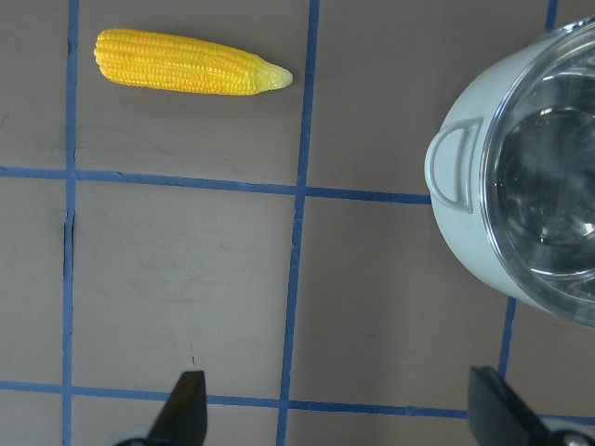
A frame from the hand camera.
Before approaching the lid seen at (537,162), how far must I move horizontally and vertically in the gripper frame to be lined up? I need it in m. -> It's 0.218 m right and 0.090 m up in the gripper's frame.
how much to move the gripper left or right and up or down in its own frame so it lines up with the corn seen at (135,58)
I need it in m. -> It's 0.163 m left and 0.184 m up.
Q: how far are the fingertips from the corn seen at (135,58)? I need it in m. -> approx 0.353 m
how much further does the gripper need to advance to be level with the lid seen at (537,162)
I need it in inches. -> Approx. 10.5 in.
